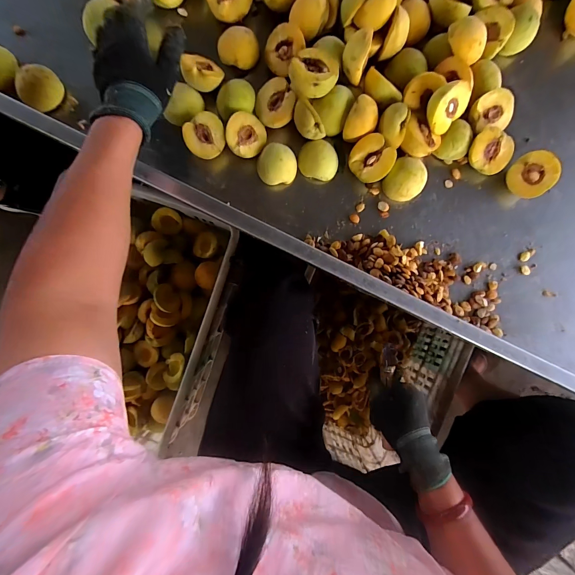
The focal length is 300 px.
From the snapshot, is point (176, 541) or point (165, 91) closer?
point (176, 541)

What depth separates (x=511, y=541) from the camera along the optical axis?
39.5 cm

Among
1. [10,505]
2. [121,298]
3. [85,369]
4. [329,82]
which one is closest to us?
[10,505]

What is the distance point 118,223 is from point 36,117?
0.695 feet

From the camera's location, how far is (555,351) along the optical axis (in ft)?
1.50

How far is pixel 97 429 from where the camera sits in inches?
7.42

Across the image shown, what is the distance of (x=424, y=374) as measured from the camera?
0.67m

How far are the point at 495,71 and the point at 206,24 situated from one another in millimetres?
439

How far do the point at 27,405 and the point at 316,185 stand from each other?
1.350 ft

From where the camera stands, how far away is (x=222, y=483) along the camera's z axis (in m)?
0.23

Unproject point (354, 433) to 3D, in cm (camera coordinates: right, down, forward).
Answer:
(17.5, 38.1, 79.4)

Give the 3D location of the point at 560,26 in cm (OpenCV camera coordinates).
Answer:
(41.9, -40.0, 46.7)

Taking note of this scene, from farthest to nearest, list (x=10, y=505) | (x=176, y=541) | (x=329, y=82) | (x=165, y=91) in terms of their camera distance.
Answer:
(x=329, y=82) → (x=165, y=91) → (x=176, y=541) → (x=10, y=505)

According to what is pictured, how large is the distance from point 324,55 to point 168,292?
0.47 meters

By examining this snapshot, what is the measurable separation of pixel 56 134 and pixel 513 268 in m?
0.66

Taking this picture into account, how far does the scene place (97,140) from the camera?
30.6 centimetres

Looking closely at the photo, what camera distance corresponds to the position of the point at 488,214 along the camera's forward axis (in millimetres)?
465

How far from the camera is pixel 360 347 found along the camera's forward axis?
0.73m

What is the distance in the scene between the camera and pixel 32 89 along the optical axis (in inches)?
15.95

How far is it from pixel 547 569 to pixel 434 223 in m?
0.91

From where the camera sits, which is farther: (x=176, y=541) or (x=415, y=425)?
(x=415, y=425)

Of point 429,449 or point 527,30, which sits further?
point 527,30

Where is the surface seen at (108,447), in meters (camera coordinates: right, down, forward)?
(-0.111, 0.100, 0.189)
